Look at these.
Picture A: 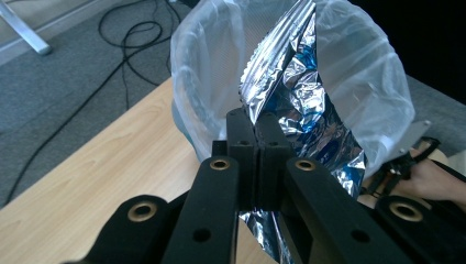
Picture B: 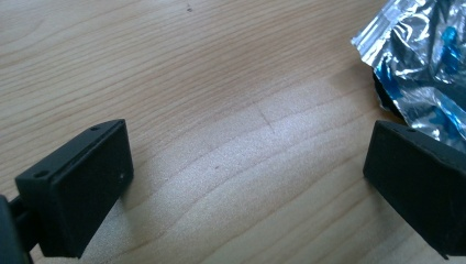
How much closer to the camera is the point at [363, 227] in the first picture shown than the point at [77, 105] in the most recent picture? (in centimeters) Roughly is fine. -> 6 cm
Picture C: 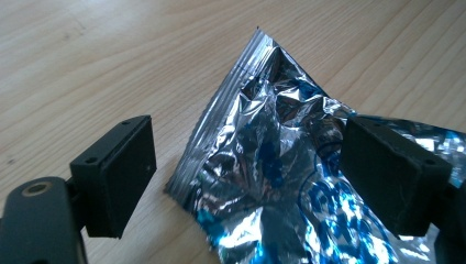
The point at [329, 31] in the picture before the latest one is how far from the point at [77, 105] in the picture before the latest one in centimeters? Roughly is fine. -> 13 cm
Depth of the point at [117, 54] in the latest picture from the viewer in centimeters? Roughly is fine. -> 15 cm
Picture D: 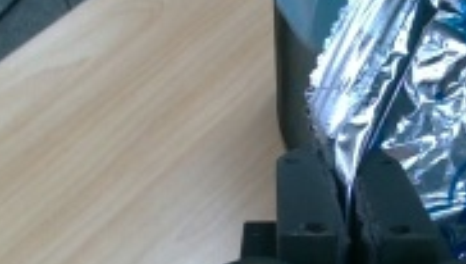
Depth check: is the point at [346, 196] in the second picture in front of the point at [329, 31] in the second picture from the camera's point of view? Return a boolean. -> true
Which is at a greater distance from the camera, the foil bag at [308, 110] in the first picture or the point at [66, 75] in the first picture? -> the point at [66, 75] in the first picture
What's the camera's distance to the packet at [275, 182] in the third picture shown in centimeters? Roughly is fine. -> 10 cm
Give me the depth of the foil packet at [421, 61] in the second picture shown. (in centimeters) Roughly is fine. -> 11 cm
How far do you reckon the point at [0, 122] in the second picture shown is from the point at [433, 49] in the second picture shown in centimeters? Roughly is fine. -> 20 cm
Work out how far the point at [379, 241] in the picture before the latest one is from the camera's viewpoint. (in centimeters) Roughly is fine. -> 9 cm
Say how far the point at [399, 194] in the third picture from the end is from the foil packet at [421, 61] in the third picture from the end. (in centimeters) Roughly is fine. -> 7 cm
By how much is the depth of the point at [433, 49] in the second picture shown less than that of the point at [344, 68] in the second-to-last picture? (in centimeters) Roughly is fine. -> 4 cm
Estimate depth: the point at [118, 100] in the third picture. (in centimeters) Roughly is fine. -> 13 cm
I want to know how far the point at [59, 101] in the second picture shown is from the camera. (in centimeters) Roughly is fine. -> 11 cm
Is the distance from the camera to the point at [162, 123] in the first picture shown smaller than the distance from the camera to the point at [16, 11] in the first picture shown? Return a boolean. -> true
